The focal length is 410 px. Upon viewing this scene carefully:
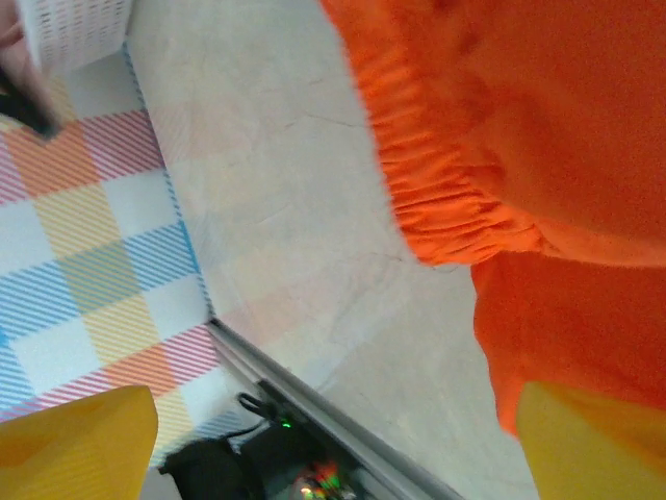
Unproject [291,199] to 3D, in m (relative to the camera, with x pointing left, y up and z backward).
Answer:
(0.025, 0.036, -0.284)

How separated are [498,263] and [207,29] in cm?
27.4

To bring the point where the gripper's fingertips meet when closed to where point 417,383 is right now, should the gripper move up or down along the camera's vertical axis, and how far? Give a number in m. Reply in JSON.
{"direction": "down", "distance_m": 0.042}

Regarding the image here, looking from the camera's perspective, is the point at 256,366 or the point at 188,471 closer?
the point at 188,471

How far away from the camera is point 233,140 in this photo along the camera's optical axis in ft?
1.084

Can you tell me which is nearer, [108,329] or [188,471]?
[188,471]

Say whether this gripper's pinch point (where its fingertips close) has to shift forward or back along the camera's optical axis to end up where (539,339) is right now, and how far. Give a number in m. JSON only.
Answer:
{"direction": "forward", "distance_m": 0.036}

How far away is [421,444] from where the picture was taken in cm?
25.6

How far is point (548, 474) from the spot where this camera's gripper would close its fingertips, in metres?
0.045

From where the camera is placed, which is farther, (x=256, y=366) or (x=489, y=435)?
(x=256, y=366)

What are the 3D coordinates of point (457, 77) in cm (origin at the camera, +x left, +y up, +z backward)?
(-3.2, 4.3, -10.1)

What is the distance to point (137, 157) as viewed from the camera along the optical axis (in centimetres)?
60.3

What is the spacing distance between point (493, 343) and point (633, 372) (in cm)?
4.1

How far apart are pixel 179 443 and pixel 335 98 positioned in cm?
67.1

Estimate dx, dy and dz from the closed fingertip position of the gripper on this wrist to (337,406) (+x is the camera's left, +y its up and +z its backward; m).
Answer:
(-0.007, -0.096, -0.253)

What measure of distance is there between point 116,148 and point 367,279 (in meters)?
0.504

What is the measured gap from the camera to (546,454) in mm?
81

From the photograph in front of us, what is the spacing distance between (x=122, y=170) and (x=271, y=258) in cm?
37.0

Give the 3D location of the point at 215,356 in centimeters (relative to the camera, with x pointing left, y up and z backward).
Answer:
(19.4, -18.2, -70.6)

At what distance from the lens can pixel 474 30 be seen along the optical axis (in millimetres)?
95

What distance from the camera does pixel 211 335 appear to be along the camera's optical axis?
673 mm

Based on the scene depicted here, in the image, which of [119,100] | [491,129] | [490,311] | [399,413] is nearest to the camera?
[491,129]

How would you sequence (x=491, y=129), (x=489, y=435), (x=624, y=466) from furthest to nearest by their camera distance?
1. (x=489, y=435)
2. (x=491, y=129)
3. (x=624, y=466)

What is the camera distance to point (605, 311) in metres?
0.115

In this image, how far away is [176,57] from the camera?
14.64 inches

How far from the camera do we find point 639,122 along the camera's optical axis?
0.075 m

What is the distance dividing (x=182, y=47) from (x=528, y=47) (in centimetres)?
34.1
